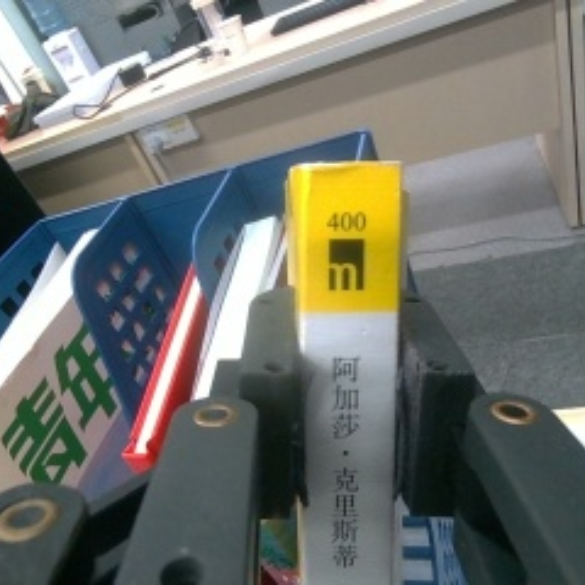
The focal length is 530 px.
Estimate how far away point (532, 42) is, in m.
1.264
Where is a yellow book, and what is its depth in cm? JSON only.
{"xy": [347, 201], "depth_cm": 8.0}
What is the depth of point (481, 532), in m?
0.071
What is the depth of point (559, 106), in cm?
135.9
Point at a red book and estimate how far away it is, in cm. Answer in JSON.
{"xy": [171, 383], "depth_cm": 22.5}
